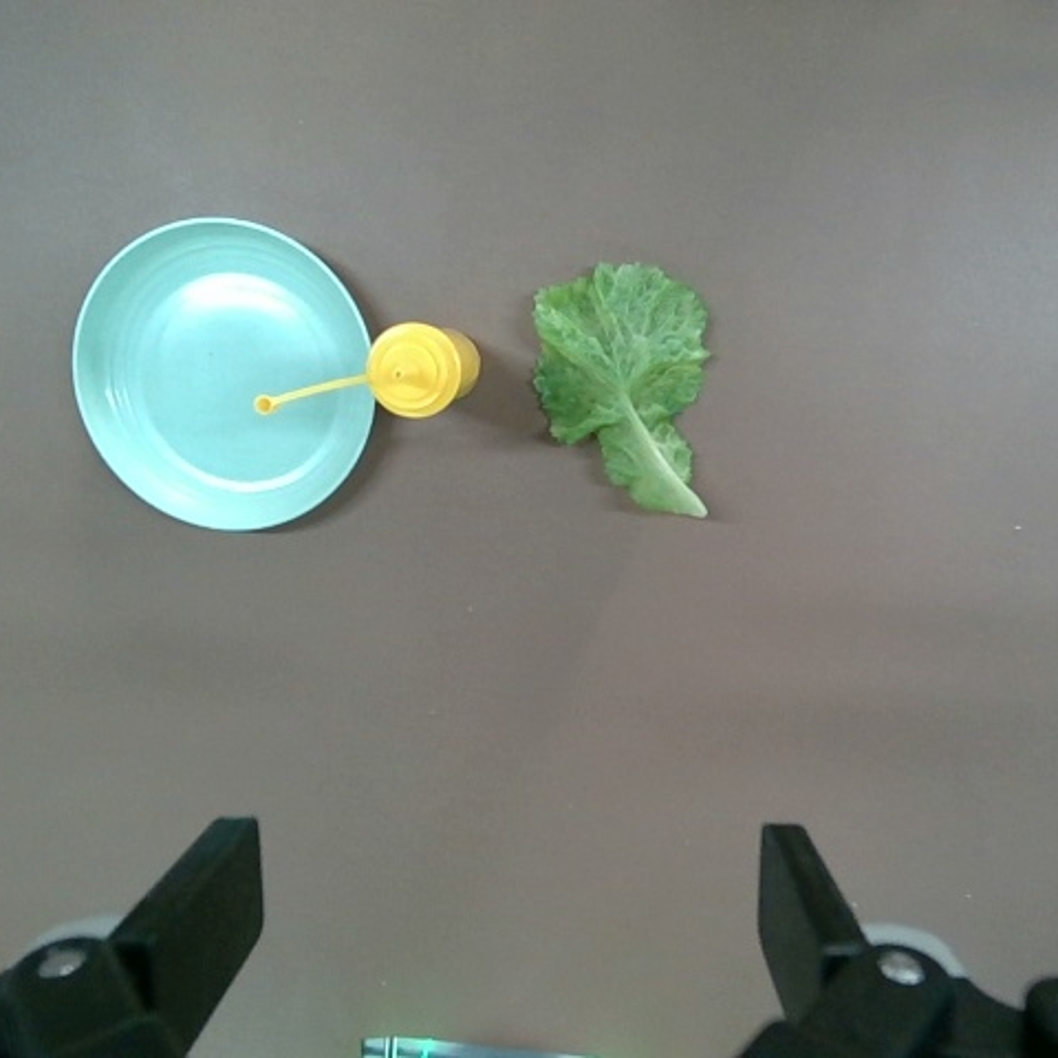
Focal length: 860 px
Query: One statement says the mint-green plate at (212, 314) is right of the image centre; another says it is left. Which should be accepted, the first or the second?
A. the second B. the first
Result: A
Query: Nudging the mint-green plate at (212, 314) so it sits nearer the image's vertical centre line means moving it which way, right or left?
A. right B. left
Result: A
